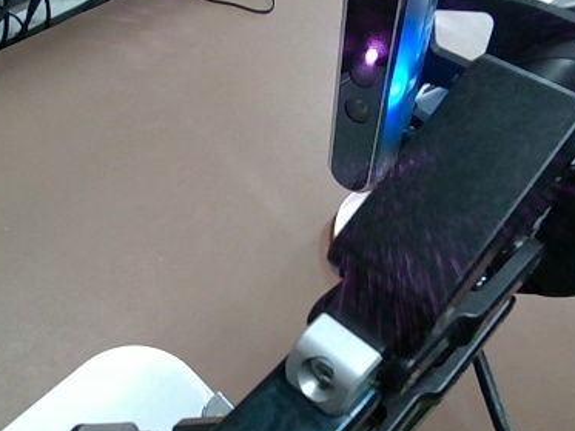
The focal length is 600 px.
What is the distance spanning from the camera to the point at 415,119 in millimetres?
205

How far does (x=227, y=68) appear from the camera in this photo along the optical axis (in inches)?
33.47

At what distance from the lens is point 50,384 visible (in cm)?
56.3

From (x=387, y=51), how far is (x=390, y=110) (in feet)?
0.067

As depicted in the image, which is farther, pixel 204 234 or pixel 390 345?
pixel 204 234

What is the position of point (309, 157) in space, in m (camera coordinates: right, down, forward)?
(0.029, -0.079, 0.845)

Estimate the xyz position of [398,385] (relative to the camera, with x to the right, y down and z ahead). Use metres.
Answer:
(0.026, 0.040, 0.138)

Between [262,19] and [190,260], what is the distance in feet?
1.404

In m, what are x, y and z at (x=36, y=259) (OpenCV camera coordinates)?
(-0.264, 0.046, 0.612)

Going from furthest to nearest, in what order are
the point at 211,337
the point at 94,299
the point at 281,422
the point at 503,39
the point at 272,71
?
the point at 272,71
the point at 211,337
the point at 94,299
the point at 503,39
the point at 281,422

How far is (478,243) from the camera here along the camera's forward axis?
0.134 m

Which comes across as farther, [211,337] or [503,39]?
[211,337]

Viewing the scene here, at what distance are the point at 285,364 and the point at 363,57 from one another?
0.099 m

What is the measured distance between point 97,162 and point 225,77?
23.7 centimetres

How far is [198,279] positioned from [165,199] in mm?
107

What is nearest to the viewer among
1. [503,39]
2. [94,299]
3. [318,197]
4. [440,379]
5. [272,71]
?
[440,379]

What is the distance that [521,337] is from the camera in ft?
2.865

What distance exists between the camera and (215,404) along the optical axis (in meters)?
0.468

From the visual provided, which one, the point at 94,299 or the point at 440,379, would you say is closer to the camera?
the point at 440,379

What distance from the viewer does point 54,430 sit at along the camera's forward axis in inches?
16.15

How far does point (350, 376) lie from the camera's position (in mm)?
128

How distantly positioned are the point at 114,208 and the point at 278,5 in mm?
461

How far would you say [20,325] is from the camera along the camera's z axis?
57.6cm
